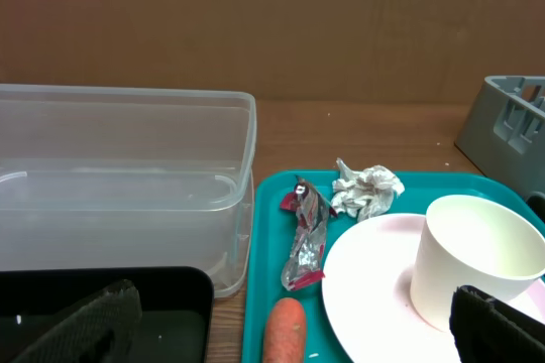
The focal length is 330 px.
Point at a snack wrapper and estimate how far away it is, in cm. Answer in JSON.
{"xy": [303, 201], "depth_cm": 29.8}
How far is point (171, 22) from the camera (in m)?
0.523
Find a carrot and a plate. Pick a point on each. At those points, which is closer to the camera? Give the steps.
Carrot: at (286, 331), depth ≈ 22.1 cm
Plate: at (384, 334), depth ≈ 24.7 cm
Depths: 22.1 < 24.7
Answer: carrot
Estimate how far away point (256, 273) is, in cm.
27.5
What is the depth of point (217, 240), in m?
0.232
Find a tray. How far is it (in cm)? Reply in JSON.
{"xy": [429, 186], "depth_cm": 40.6}
